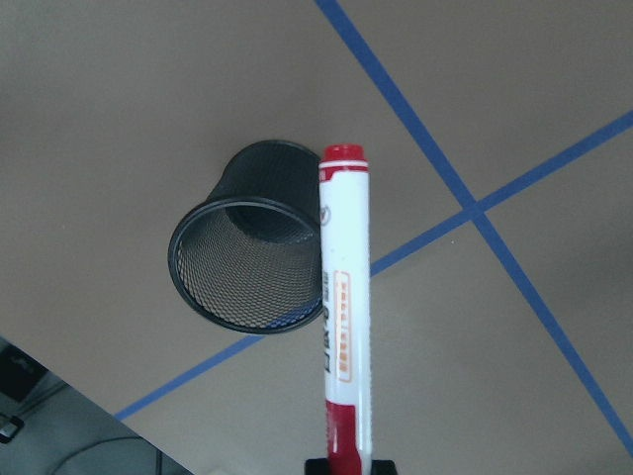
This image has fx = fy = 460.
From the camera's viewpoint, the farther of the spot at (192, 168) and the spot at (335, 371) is the spot at (192, 168).
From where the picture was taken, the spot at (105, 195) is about 0.355m away.
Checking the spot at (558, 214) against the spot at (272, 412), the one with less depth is the spot at (558, 214).
